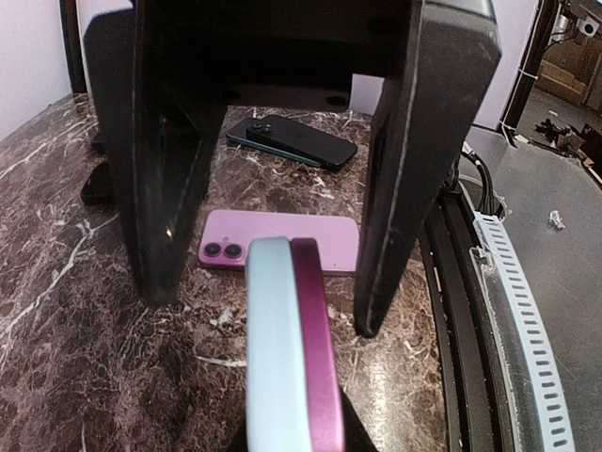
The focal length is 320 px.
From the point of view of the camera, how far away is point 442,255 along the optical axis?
0.302 meters

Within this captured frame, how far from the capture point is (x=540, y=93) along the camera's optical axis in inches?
176.59

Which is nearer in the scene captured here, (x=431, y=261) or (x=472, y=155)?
(x=431, y=261)

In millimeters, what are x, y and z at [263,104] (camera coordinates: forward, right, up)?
(121, -12, 48)

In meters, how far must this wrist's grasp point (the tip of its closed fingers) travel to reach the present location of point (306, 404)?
0.045

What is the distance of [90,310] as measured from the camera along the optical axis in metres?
0.219

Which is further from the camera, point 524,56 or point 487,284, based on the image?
point 524,56

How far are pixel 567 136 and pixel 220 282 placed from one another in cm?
391.2

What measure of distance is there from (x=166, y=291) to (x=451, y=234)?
0.330m

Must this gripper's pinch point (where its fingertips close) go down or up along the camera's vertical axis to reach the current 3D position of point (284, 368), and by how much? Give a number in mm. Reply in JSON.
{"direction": "up", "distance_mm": 27}

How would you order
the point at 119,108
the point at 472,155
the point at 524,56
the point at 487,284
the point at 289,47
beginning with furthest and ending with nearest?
1. the point at 524,56
2. the point at 472,155
3. the point at 487,284
4. the point at 289,47
5. the point at 119,108

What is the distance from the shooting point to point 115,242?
275mm

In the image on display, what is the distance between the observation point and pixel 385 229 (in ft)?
0.223

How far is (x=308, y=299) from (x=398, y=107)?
4.7 cm

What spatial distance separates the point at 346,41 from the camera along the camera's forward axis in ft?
0.249

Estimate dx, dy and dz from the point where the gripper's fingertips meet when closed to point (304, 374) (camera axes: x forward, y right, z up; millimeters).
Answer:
(-35, 0, 26)

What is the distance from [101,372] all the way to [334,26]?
24.0 centimetres

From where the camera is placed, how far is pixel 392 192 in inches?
2.58

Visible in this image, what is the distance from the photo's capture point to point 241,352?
21.3 centimetres

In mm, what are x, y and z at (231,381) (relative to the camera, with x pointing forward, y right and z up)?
(197, -41, -103)

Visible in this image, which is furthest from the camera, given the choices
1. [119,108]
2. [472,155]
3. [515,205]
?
[472,155]

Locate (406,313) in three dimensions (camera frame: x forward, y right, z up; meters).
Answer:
(0.249, 0.094, -0.070)

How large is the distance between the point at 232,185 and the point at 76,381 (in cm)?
25.3

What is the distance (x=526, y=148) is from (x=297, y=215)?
57.9cm

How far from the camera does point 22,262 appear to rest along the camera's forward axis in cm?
24.0

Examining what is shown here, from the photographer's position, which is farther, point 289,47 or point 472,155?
point 472,155

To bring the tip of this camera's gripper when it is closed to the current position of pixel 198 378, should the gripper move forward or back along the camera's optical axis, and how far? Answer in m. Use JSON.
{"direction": "forward", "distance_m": 0.103}
